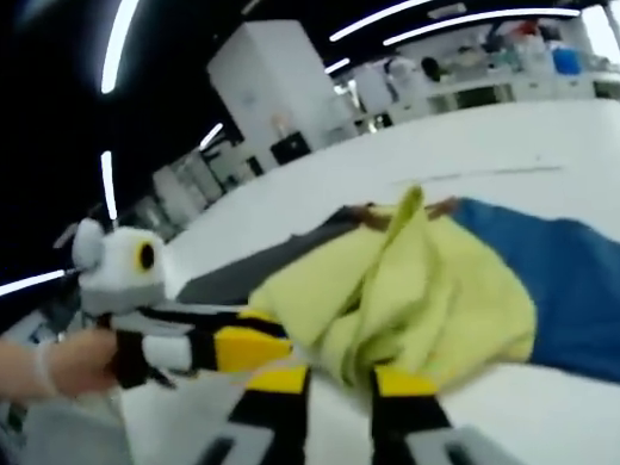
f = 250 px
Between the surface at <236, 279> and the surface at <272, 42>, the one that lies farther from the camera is the surface at <272, 42>.
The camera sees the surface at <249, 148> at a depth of 321 cm.
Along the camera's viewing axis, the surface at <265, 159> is 318 cm out.
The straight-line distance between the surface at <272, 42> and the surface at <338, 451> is 334 cm.
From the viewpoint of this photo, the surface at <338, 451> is 11 cm away.
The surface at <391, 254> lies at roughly 16 cm from the camera.
